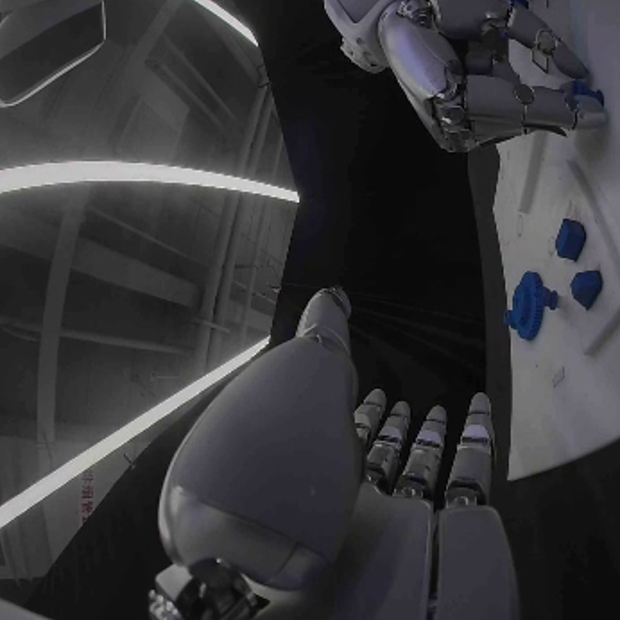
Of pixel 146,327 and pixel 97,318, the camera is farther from pixel 146,327.
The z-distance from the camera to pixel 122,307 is 1.9 m.
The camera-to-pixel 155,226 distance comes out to 2.1 m.
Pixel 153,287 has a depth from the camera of 2.0 m.
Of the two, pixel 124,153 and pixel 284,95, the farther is pixel 124,153.
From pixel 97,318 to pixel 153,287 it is 0.6 m.
